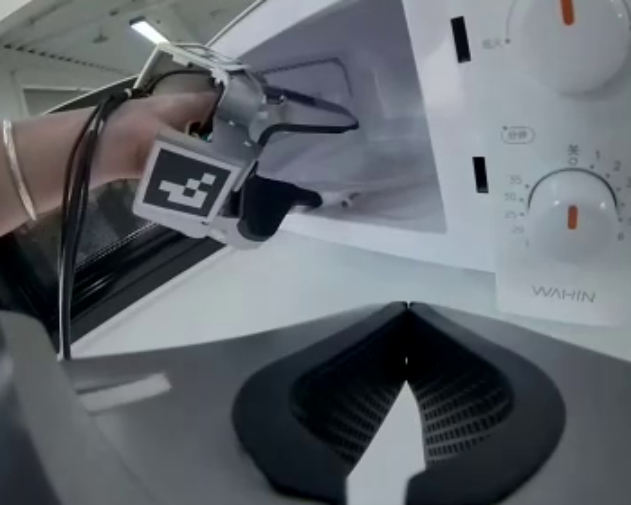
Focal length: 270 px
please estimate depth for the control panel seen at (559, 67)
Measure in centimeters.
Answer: 4.4
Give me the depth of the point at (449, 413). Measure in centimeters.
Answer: 8.6
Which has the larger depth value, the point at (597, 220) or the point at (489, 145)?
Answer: point at (489, 145)
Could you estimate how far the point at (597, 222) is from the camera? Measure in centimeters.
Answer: 6.4
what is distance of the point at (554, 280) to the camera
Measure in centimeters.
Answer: 10.4
